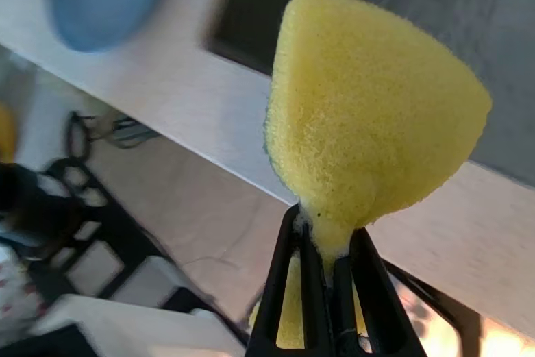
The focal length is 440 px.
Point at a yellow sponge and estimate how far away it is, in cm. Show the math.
Position in the image: (366, 117)
Opposite edges: (273, 167), (433, 38)
Span in pixels = sqrt((433 - 273)**2 + (167 - 38)**2) = 206 px
True span ~ 5.2 cm
Depth = focal length * true span / span in pixels = 440 * 5.2 / 206 = 11.1 cm
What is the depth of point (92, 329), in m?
0.26
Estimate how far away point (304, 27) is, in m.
0.10
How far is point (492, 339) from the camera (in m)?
1.17
